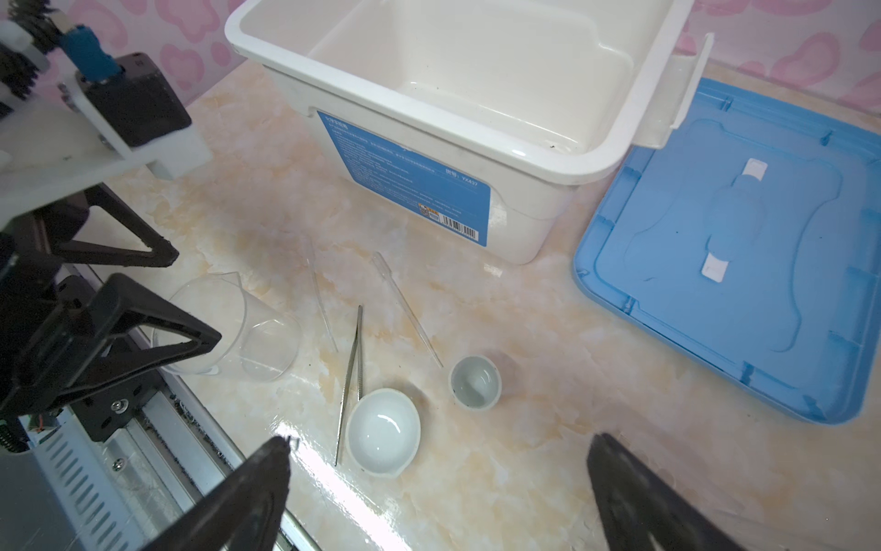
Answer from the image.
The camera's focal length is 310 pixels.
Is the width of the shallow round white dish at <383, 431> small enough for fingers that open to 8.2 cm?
Yep
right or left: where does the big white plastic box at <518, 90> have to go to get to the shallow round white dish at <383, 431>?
Left
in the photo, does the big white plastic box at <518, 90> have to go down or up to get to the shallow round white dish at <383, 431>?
Down
